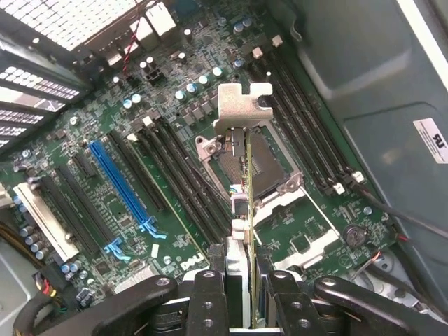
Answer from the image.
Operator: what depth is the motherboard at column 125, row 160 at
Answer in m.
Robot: I'd estimate 0.263 meters.
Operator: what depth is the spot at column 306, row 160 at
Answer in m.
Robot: I'd estimate 0.265 meters.
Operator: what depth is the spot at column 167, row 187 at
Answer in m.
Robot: I'd estimate 0.249 meters.
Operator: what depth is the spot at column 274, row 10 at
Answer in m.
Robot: I'd estimate 0.248 meters.
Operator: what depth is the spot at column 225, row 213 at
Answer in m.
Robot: I'd estimate 0.269 meters.
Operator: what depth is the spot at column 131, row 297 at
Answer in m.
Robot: I'd estimate 0.090 meters.
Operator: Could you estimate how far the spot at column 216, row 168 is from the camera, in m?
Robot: It's about 0.268 meters away.
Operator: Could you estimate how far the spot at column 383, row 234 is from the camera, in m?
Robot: Maybe 0.274 meters.
